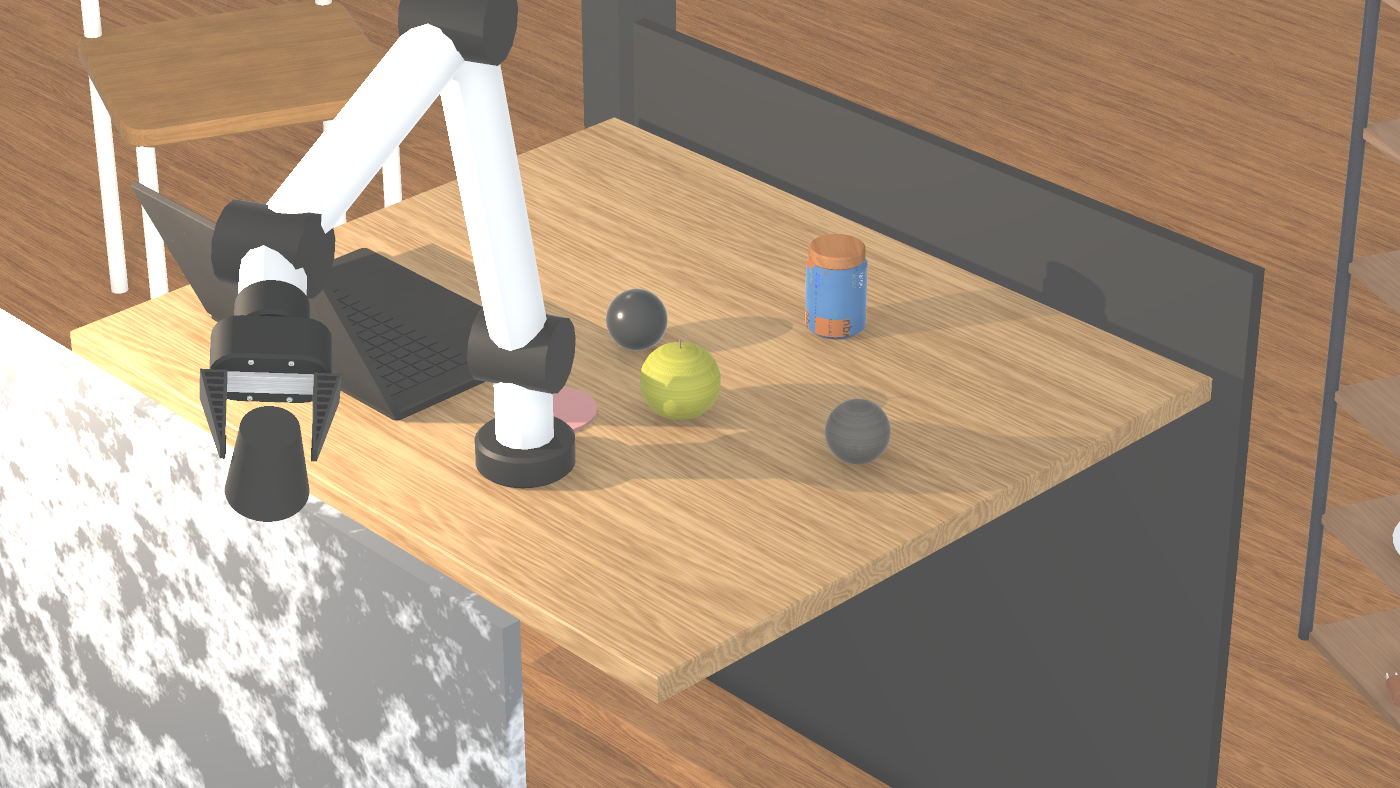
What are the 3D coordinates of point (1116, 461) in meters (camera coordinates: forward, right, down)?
(3.588, 0.470, 0.076)

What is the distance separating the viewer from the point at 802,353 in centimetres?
342.5

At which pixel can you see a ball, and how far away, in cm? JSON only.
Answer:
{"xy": [636, 319], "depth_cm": 338.9}

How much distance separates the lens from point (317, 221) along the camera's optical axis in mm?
2812

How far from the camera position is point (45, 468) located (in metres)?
3.214

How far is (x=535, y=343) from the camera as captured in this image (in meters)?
3.112

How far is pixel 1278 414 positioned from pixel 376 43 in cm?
213.0

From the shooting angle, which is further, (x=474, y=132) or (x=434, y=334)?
(x=434, y=334)

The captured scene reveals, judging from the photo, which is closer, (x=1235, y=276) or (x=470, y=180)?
(x=470, y=180)

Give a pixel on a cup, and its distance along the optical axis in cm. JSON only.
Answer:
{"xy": [268, 466], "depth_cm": 262.6}

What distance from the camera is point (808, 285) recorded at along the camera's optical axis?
11.273 feet

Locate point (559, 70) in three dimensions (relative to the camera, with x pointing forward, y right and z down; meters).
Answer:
(6.114, -0.270, -0.622)

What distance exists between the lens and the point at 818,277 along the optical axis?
3416mm

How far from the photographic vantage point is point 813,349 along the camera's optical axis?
11.261 feet

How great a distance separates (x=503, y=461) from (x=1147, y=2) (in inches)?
138.66

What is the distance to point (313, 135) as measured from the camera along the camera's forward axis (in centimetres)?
585.8

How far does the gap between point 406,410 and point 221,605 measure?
352mm

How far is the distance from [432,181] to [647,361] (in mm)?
2467

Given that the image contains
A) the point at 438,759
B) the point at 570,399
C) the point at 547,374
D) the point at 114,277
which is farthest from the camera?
the point at 114,277
